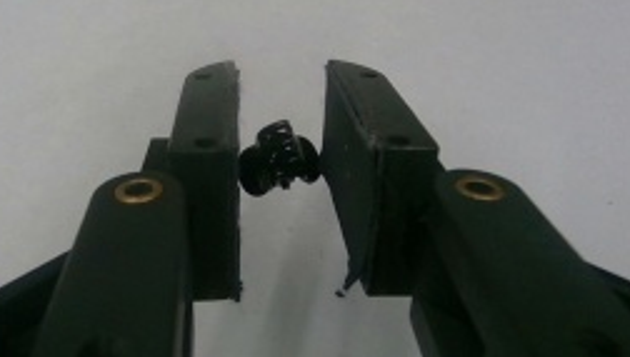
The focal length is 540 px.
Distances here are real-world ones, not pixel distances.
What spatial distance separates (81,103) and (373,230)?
9.6 cm

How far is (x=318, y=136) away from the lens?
0.463 feet

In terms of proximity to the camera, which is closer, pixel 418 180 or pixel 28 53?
pixel 418 180

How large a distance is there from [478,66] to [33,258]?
0.410ft

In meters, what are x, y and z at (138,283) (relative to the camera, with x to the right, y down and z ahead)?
(-0.020, 0.012, 0.061)

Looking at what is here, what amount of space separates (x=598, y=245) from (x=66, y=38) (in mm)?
150

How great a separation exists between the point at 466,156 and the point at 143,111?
85 millimetres

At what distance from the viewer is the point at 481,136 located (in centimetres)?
14.2

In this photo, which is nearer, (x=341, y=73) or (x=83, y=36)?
(x=341, y=73)

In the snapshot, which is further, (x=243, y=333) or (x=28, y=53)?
(x=28, y=53)

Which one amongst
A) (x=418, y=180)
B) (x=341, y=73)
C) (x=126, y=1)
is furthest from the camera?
(x=126, y=1)

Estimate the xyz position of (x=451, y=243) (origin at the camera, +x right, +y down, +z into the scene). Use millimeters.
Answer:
(18, 9, 76)

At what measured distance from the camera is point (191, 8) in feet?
0.510

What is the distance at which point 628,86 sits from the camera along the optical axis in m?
0.149

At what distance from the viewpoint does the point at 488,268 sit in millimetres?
68

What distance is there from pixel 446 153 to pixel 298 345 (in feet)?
0.194

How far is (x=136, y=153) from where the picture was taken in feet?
0.452

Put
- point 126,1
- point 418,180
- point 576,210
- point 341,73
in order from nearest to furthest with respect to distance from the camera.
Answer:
point 418,180
point 341,73
point 576,210
point 126,1

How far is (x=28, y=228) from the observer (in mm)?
130

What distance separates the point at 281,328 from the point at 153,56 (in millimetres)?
82

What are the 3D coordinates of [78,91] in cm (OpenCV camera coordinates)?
(-6.6, -2.4, 14.5)

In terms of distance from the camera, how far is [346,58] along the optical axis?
5.91 inches

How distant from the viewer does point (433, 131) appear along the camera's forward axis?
142 mm
